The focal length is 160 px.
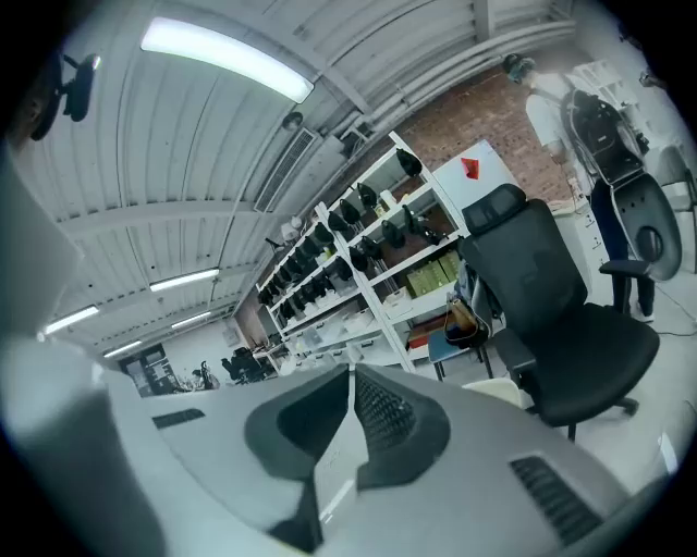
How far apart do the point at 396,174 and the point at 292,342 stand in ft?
9.12

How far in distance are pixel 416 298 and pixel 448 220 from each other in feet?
3.05

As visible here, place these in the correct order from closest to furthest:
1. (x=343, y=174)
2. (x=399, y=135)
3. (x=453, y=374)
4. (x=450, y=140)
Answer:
1. (x=453, y=374)
2. (x=450, y=140)
3. (x=399, y=135)
4. (x=343, y=174)

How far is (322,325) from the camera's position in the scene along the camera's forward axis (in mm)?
2003

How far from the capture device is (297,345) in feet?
8.11

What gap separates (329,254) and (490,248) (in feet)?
5.61

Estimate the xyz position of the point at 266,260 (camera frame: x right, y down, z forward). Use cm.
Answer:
(-193.8, -44.9, 347.2)

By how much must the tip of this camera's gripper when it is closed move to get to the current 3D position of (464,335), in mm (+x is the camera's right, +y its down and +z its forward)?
(705, 290, 758)

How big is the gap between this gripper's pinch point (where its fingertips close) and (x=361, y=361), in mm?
2121

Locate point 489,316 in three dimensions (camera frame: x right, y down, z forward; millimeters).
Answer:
(758, 197, 731)

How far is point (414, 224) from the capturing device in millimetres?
1171

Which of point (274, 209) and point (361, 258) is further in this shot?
point (274, 209)

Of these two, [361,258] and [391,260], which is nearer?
[361,258]

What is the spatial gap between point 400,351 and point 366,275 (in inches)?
33.40

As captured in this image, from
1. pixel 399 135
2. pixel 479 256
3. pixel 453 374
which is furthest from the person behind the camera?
pixel 399 135

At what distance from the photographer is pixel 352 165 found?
2.05 m

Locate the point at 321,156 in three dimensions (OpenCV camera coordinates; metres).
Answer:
(-0.355, -1.497, 1.678)

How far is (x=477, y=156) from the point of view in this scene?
854 mm

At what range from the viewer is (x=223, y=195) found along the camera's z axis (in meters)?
1.71

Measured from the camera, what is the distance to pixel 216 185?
150.2 cm

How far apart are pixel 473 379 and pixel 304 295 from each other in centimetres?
195.6

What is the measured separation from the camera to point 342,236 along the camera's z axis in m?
1.66

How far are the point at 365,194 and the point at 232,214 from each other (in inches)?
70.30

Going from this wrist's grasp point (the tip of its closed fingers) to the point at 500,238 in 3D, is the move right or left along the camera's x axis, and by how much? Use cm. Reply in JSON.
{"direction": "right", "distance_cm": 73.9}

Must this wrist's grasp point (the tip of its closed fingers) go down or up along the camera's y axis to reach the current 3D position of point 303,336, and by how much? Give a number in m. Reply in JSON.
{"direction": "down", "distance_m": 0.782}

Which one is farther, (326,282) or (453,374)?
(326,282)

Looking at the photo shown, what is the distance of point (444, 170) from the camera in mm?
1018
